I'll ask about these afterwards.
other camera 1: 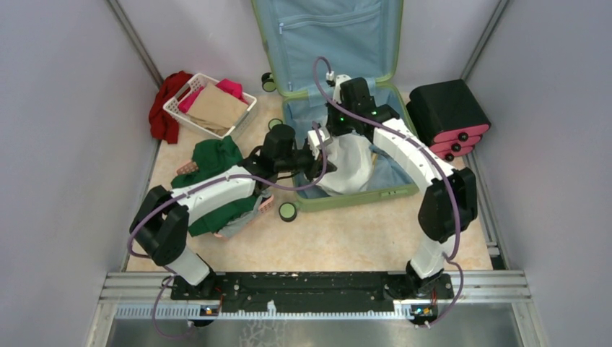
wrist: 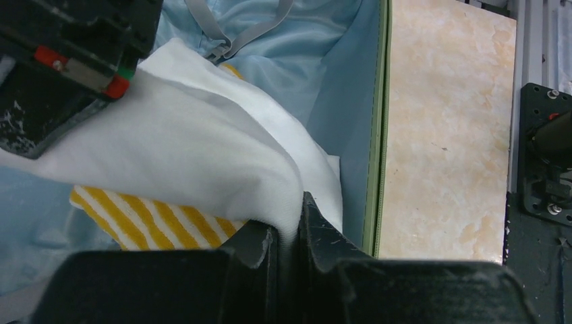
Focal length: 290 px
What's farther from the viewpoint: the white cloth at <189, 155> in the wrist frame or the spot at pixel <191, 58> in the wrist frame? The spot at pixel <191, 58> in the wrist frame.
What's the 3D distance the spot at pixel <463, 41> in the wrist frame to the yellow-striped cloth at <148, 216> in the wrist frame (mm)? Approx. 492 millimeters.
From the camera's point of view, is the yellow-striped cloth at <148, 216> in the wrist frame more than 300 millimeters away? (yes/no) No.
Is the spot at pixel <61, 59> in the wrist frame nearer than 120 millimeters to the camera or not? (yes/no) Yes.
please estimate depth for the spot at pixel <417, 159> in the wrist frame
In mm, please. Approx. 364 millimeters.
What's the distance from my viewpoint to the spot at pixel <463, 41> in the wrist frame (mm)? Approx. 445 millimeters.
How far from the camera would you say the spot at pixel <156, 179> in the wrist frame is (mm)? Approx. 117 millimeters.
